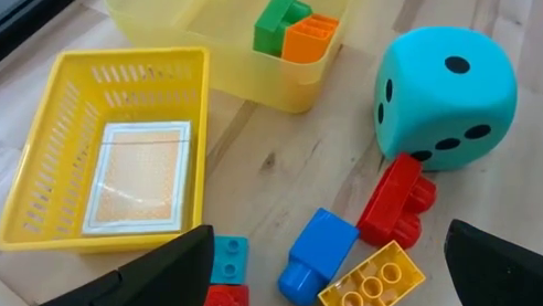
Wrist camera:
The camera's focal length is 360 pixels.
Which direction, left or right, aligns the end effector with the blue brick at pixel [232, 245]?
left

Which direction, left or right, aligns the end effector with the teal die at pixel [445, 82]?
right

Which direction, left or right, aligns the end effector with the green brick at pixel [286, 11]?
left

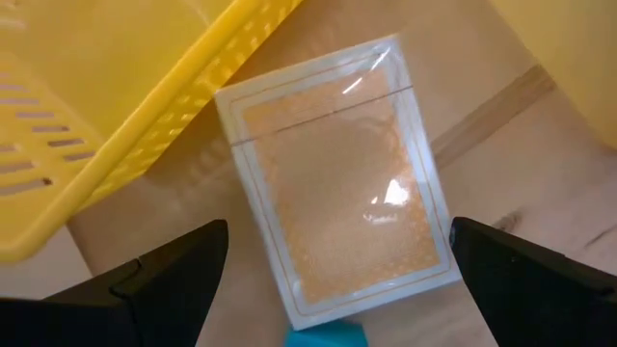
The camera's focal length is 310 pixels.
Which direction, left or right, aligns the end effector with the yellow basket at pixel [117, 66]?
left

